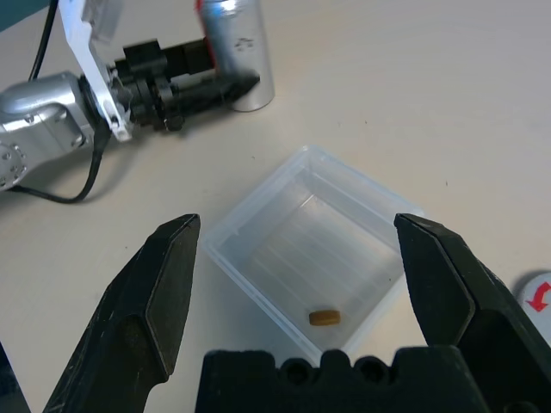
[request] What's the straight distance from pixel (x=393, y=320) over to the box at (x=313, y=259)?
Options: 7 centimeters | 13 centimeters
[reply] 7 centimeters
[request] What distance separates pixel (x=388, y=329) from pixel (x=442, y=248)?
Options: 2 centimeters | 4 centimeters | 7 centimeters | 14 centimeters
[reply] 14 centimeters
[request] Are the camera and the box at (x=313, y=259) separated by more than 40 centimeters?
Options: No | Yes
[reply] No
[request] Which of these is closer to the viewer: pixel (x=388, y=329) or pixel (x=213, y=206)?
Options: pixel (x=213, y=206) | pixel (x=388, y=329)
[reply] pixel (x=388, y=329)
[request] Checking: how far is pixel (x=304, y=198) from my camera right now?
Options: 29 centimeters | 51 centimeters
[reply] 29 centimeters
[request] Depth to pixel (x=296, y=246), please.
Options: 26 centimeters | 121 centimeters | 57 centimeters | 261 centimeters
[reply] 26 centimeters
[request] I'd like the distance from the camera to pixel (x=324, y=334).
Options: 22 centimeters | 13 centimeters
[reply] 22 centimeters
[request] Tell me the distance from the viewpoint to pixel (x=442, y=248).
Options: 5 centimeters | 18 centimeters | 10 centimeters | 34 centimeters
[reply] 10 centimeters
